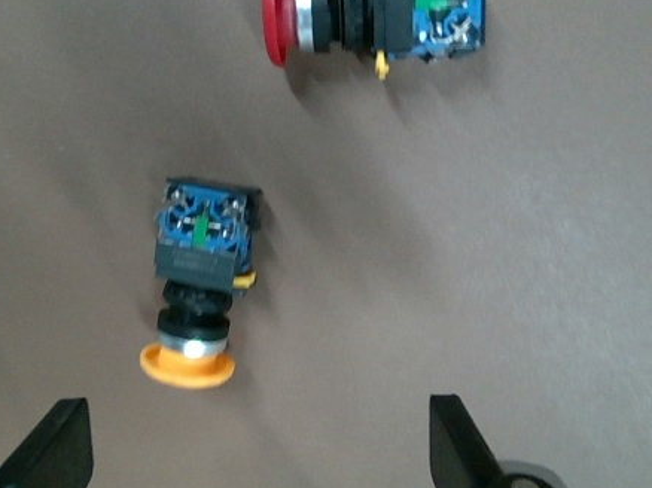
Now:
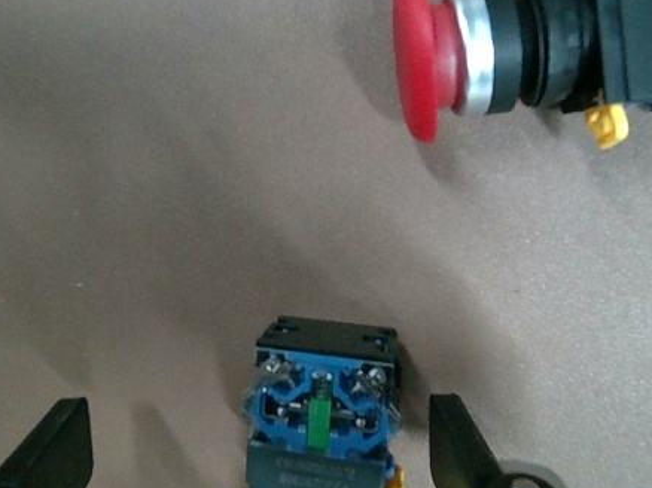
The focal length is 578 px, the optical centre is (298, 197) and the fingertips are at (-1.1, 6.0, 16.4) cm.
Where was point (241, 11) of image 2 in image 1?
out of view
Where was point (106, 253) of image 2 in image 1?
[80, 128]
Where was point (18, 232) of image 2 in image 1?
[22, 110]
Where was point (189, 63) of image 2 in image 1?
[144, 4]
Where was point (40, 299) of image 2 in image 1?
[35, 157]
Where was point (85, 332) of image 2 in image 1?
[63, 180]
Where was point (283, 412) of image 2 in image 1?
[179, 223]
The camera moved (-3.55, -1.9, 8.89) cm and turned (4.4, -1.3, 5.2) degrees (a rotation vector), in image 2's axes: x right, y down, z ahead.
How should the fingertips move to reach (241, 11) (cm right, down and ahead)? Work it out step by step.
Same point in image 1: out of view, so can't triangulate
Depth by eye ≈ 15.9 cm
Right of the camera = (x - centre x) · depth / focal length = (241 - 298) · 15.9 / 578 = -1.6 cm
Down from the camera = (y - centre y) · depth / focal length = (11 - 197) · 15.9 / 578 = -5.1 cm
Offset = (right, down, depth) - fingertips = (-1.6, -5.1, 15.9) - (-1.1, 6.0, 16.4) = (-0.5, -11.1, -0.5) cm
If I closed now, would that point be between the fingertips? no
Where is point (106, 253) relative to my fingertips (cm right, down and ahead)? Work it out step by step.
Same point in image 1: (80, 128)
Lens distortion: small
Corrected for the turn = (80, 128) rotated by (-4.4, 1.3, -5.2) degrees = (93, 192)
Disparity in y = 192 - 253 = -61 px
Pixels from centre = 192 - 197 = -5 px
Depth = (focal length · move down - pixels from centre · move ahead) / disparity = (578 · (-1.9) - (-5) · 8.89) / (-61) = (-1098.2 - (-44.45)) / (-61) = -1053.75 / (-61) = 17.3 cm
Right of the camera = (x - centre x) · depth / focal length = (106 - 298) · 17.3 / 578 = -5.7 cm
Down from the camera = (y - centre y) · depth / focal length = (253 - 197) · 17.3 / 578 = 1.7 cm
Offset = (right, down, depth) - fingertips = (-5.7, 1.7, 17.3) - (-1.1, 6.0, 16.4) = (-4.6, -4.3, 0.9) cm
If I closed now, would that point be between the fingertips? no
